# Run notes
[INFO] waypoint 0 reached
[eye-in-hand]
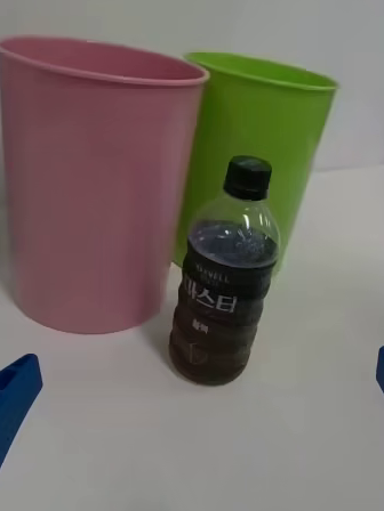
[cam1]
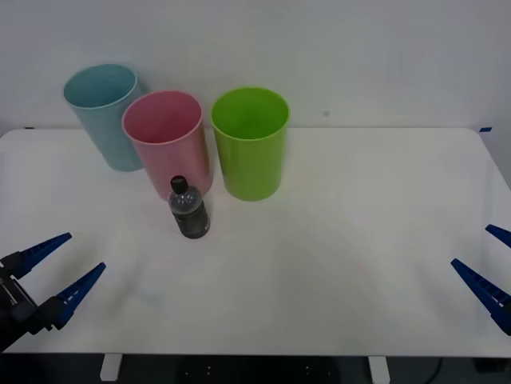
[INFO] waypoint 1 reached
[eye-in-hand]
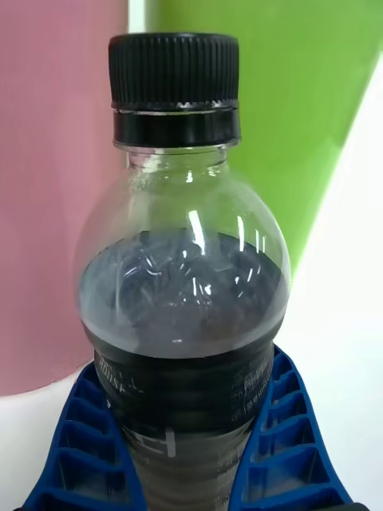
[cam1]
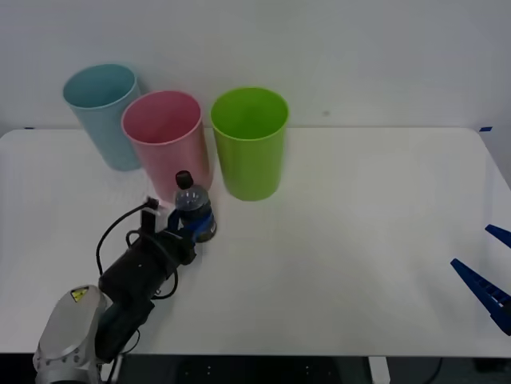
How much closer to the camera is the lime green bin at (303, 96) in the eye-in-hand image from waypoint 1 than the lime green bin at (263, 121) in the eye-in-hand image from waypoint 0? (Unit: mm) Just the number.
235
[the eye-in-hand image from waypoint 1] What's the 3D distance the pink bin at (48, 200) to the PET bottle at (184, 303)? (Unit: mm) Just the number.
90
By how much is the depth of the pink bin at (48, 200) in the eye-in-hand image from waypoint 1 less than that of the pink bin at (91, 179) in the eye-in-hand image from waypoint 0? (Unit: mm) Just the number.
188
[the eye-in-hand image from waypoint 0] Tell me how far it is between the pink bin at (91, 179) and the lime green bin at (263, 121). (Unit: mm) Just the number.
175
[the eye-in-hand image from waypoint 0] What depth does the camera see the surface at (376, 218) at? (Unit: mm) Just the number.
736
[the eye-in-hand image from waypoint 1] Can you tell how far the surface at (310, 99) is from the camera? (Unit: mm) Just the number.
172
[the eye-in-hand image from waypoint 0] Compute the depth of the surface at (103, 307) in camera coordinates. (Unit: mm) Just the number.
389
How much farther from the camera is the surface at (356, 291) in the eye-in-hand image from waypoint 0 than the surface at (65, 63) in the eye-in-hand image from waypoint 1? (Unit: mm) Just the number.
415
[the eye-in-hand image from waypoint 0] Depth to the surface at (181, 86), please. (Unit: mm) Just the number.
309
